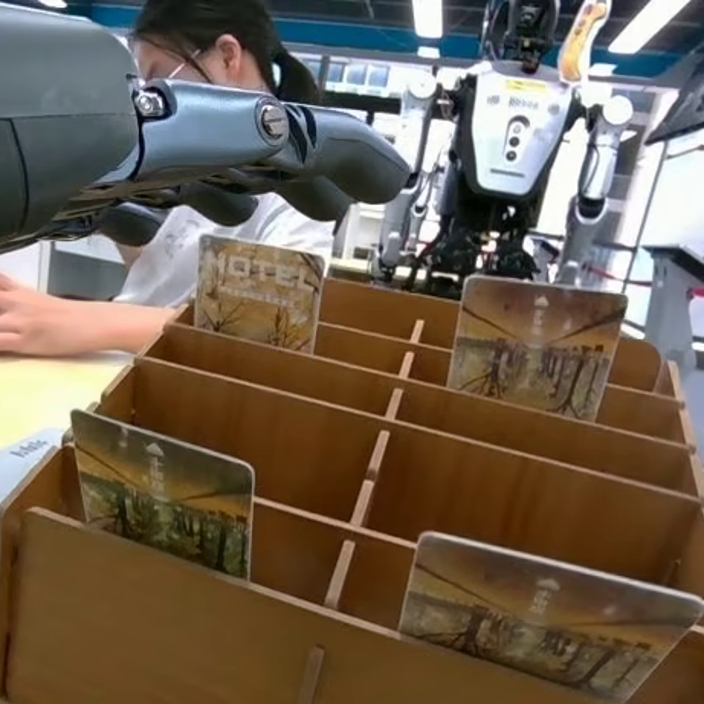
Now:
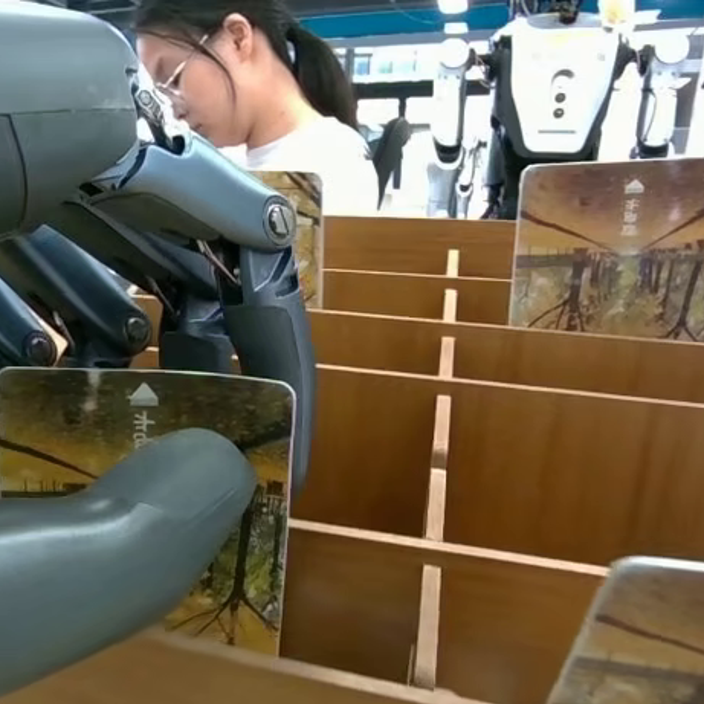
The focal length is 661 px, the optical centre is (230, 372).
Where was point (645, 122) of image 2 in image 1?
[587, 175]
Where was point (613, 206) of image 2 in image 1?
[526, 312]
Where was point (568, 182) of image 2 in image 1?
[496, 292]
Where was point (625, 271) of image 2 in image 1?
[531, 359]
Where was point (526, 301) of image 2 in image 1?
[460, 370]
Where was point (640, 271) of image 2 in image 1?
[542, 360]
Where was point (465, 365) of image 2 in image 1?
[407, 410]
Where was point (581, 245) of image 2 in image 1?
[502, 336]
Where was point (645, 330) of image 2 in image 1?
[542, 403]
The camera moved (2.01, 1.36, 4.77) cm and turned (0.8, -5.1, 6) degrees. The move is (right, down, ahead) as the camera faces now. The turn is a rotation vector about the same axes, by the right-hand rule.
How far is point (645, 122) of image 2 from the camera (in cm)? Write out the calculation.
In image 1: (587, 175)
Lens distortion: small
With the camera's turn undone = (587, 175) rotated by (-0.8, 5.1, -6) degrees = (641, 134)
Disparity in y = 134 - 122 = 12 px
Pixels from centre = 134 - 372 = -238 px
Depth = (focal length * move down - pixels from centre * move ahead) / disparity = (661 * 1.36 - (-238) * 4.77) / 12 = (898.96 - (-1135.26)) / 12 = 2034.22 / 12 = 169.5 cm
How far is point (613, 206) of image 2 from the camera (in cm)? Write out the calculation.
In image 1: (526, 312)
Lens distortion: small
With the camera's turn undone = (526, 312) rotated by (-0.8, 5.1, -6) degrees = (591, 284)
Disparity in y = 284 - 206 = 78 px
Pixels from centre = 284 - 372 = -88 px
Depth = (focal length * move down - pixels from centre * move ahead) / disparity = (661 * 1.36 - (-88) * 4.77) / 78 = (898.96 - (-419.76)) / 78 = 1318.72 / 78 = 16.9 cm
